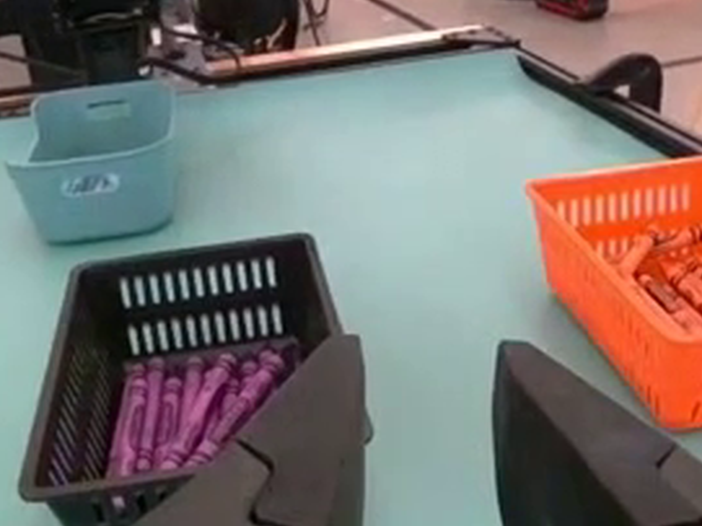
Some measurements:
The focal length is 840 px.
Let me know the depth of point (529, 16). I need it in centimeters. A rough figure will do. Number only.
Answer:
367
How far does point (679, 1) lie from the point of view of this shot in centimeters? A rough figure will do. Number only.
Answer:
394
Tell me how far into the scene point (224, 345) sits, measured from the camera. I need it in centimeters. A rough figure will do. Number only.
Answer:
41
